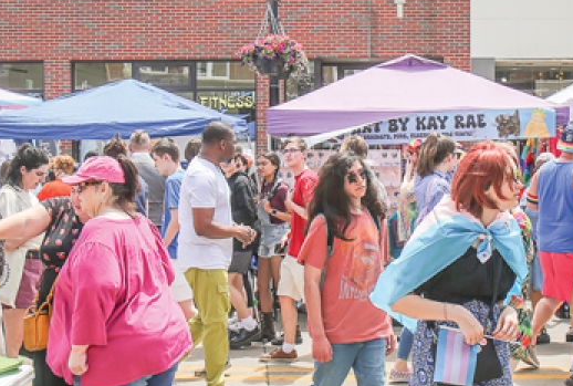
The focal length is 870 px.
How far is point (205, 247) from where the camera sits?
6.03 metres

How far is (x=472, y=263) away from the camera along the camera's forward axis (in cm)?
338

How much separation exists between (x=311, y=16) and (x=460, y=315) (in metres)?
15.4

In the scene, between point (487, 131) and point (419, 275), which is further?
point (487, 131)

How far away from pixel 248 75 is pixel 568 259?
12045 millimetres

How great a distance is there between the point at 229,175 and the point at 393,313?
16.4ft

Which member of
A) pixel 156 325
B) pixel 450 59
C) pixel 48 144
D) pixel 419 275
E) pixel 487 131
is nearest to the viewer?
pixel 419 275

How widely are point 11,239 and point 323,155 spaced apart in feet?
21.3

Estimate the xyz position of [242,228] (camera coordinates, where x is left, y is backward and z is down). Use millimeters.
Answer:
(301, -6122, 249)

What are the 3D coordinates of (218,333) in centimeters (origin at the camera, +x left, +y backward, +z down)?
(47, -612, 99)

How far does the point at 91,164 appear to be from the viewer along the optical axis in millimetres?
4110

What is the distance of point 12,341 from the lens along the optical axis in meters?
6.38

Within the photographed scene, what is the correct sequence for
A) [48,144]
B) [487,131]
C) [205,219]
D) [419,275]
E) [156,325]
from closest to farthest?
[419,275] < [156,325] < [205,219] < [487,131] < [48,144]

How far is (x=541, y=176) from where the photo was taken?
7645mm

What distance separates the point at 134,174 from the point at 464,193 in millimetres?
1617

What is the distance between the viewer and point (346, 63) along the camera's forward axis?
1888 cm

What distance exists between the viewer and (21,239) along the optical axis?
202 inches

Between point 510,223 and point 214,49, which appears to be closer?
point 510,223

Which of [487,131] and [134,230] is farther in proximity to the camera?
[487,131]

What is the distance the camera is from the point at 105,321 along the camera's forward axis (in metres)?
3.84

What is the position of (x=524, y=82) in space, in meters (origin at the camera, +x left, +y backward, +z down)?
(-5.14, -18.62, -2.38)

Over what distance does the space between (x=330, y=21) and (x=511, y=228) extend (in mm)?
15126

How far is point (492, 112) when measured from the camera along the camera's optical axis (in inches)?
337
